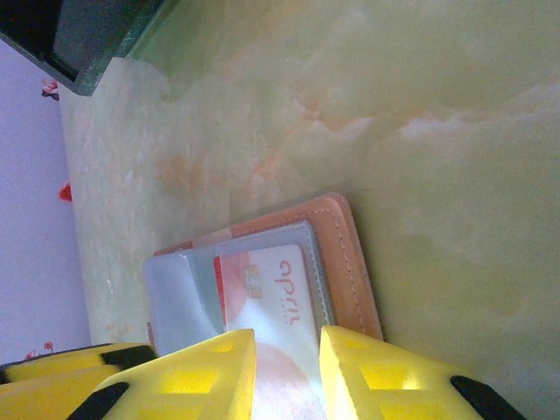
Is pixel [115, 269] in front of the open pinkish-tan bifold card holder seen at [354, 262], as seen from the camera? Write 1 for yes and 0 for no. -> 0
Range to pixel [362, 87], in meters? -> About 0.086 meters.
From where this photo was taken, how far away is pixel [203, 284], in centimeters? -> Its depth is about 14.5 centimeters.
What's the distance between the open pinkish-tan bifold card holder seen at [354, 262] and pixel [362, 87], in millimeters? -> Somewhere around 45 millimeters.
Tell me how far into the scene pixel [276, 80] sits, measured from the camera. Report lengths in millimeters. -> The depth is 112 millimeters.
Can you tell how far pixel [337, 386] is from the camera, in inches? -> Close to 2.7 inches.
